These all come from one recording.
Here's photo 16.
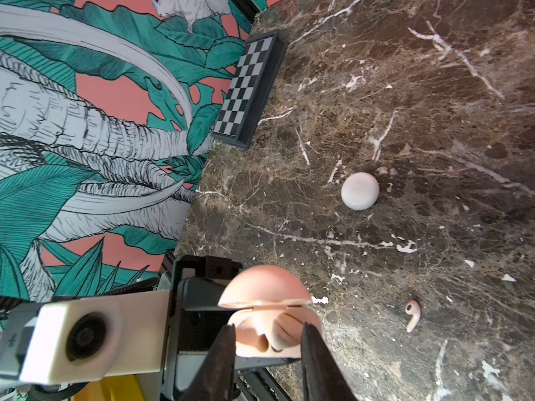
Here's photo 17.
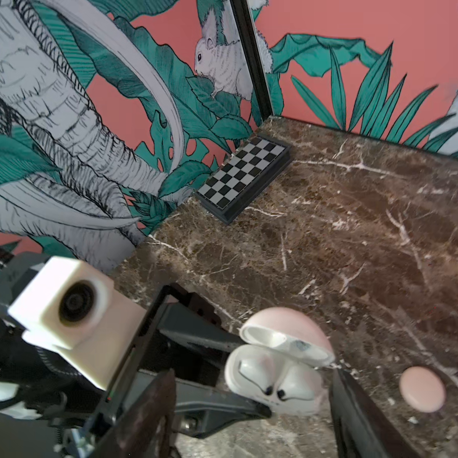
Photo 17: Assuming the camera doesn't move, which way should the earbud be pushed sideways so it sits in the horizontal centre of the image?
left
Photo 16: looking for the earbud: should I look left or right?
right
